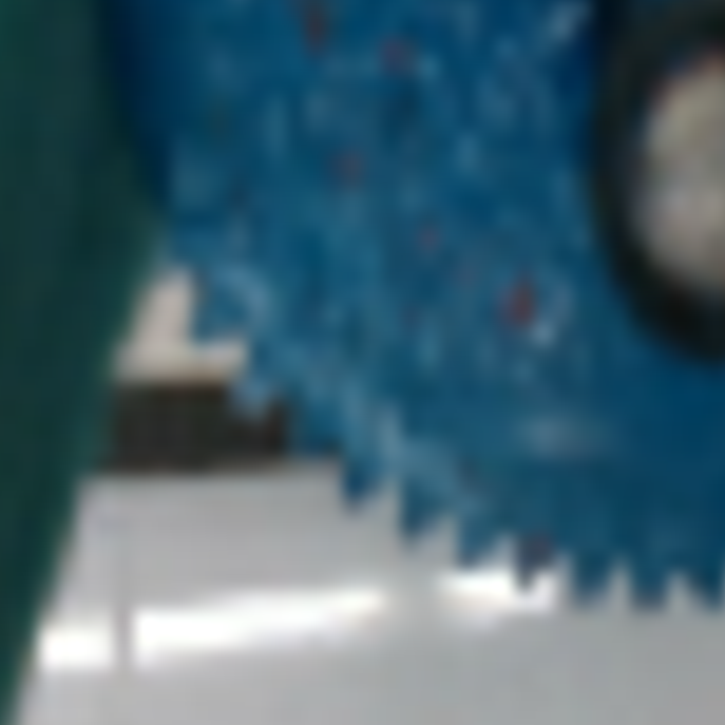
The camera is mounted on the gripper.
Question: Give me the depth of the point at (219, 620). Answer in inches. Answer in a sentence.
Answer: The z-distance from the camera to the point at (219, 620) is 14.1 inches.

Question: Work out how far the point at (124, 639) is from the camera's viewpoint. Answer in inches. Answer in a sentence.
Answer: Along the camera's viewing axis, the point at (124, 639) is 14.4 inches out.

Question: From this vantage point, how far off is the point at (162, 352)? Answer in inches. Answer in a sentence.
Answer: From where the picture was taken, the point at (162, 352) is about 13.0 inches away.

Question: I'm wondering how far the point at (124, 639) is from the point at (715, 658). Answer in inches. Answer in a sentence.
Answer: Measured point to point, the point at (715, 658) and the point at (124, 639) are 5.9 inches apart.

